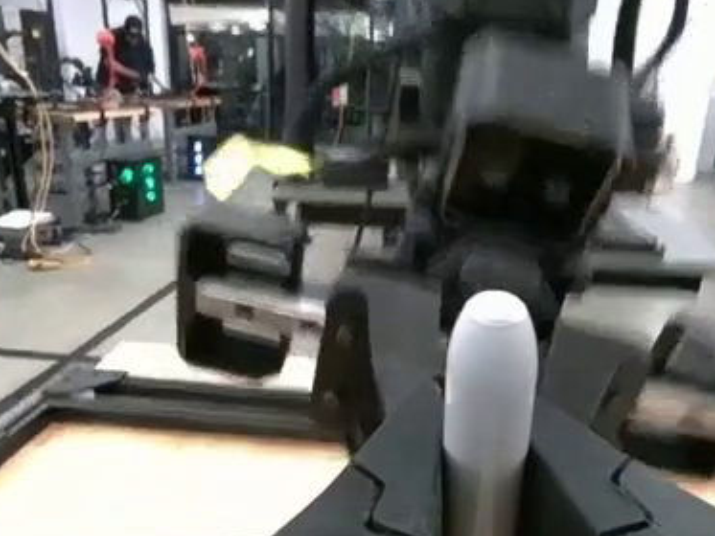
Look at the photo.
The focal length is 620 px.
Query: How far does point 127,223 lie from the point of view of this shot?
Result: About 4.684 m
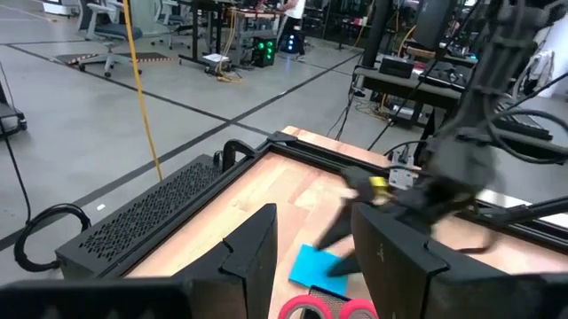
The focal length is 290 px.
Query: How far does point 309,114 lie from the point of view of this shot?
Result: About 3.395 m
